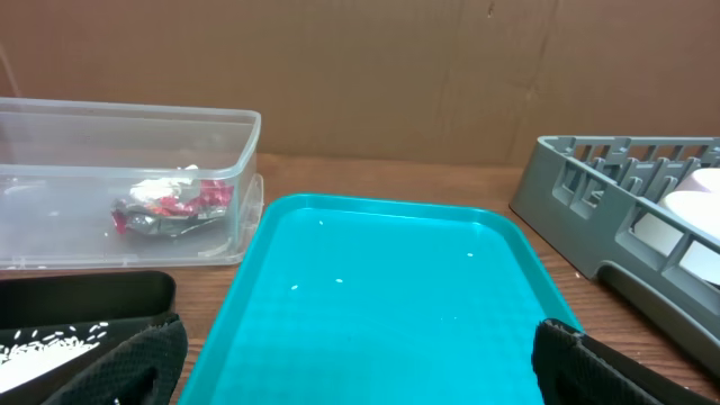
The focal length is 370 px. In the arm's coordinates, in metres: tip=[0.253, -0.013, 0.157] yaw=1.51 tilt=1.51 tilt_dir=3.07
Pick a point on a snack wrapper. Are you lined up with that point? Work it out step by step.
Snack wrapper: pixel (180, 208)
Spot straight below the gripper: below the picture
Offset right in the picture ≈ -0.147 m
Offset up in the picture ≈ 0.206 m
Picture right, in the arm's axes = (cos(yaw), sin(yaw)) = (cos(1.51), sin(1.51)) = (0.061, 0.998)
Picture up, in the arm's axes = (-sin(yaw), cos(yaw)) = (-0.998, 0.061)
Move = offset right × picture right + offset up × picture up = -0.147 × (0.061, 0.998) + 0.206 × (-0.998, 0.061) = (-0.215, -0.134) m
Target = tip + move = (0.253, -0.013) + (-0.215, -0.134) = (0.038, -0.147) m
Length of the move = √((-0.215)² + (-0.134)²) = 0.253 m
Lined up (within 0.02 m)? 0.253 ≥ 0.02, so no
